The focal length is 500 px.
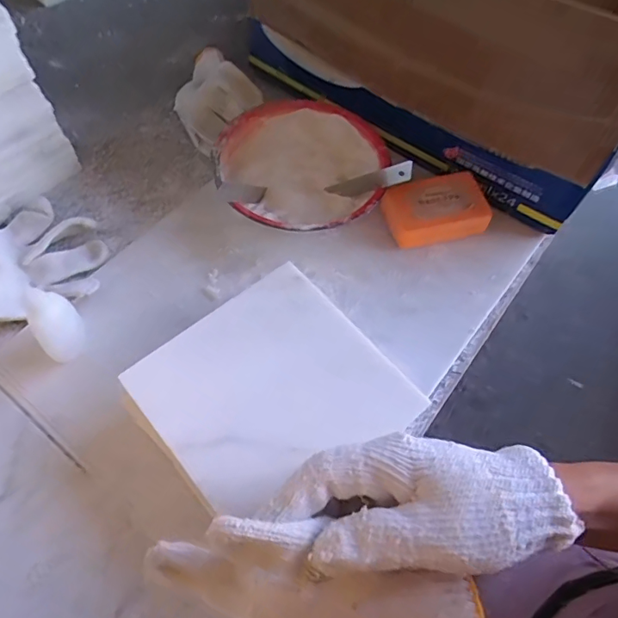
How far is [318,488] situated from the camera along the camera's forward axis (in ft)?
0.80

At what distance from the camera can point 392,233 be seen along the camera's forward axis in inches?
18.68

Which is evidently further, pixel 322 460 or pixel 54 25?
pixel 54 25

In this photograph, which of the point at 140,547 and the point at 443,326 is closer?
the point at 140,547

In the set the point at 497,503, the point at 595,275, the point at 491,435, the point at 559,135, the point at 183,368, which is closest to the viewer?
the point at 497,503

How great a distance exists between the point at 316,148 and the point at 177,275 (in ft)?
0.61

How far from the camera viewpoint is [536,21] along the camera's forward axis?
0.34 meters

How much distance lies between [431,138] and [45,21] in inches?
21.41

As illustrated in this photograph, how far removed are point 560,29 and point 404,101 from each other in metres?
0.16

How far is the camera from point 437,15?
39.8cm

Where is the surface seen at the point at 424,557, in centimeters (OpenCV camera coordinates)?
(5.2, 11.1, 22.2)

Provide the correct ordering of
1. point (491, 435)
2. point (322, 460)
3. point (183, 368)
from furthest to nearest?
point (491, 435) → point (183, 368) → point (322, 460)

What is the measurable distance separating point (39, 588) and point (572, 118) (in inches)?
20.62

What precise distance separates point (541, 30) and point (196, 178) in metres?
0.34

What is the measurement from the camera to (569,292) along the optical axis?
1328 mm

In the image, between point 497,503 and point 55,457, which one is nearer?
point 497,503

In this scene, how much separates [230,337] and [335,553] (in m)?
0.17

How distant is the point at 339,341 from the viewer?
364 mm

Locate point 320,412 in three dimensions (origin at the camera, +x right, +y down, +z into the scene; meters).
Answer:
(0.008, 0.072, 0.345)

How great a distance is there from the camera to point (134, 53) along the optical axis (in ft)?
2.10

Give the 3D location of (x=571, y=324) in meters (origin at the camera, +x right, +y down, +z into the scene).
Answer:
(0.697, 0.040, 1.318)

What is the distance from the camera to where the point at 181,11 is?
0.67 m

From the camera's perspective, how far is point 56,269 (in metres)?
0.46
